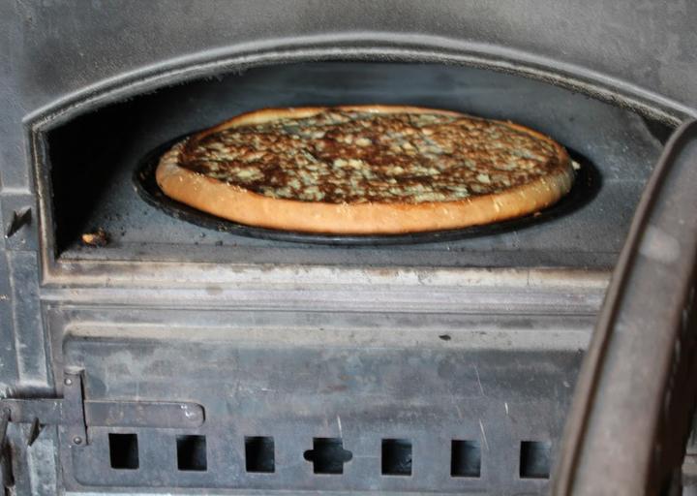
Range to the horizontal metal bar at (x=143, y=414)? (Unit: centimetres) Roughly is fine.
98
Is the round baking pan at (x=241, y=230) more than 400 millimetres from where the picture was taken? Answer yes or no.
yes
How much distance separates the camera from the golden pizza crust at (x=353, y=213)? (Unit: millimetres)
988
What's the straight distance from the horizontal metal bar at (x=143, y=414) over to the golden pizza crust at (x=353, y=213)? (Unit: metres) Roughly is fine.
0.20
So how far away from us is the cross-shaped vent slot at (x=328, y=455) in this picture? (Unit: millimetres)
1044
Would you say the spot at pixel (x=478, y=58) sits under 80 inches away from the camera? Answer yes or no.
yes
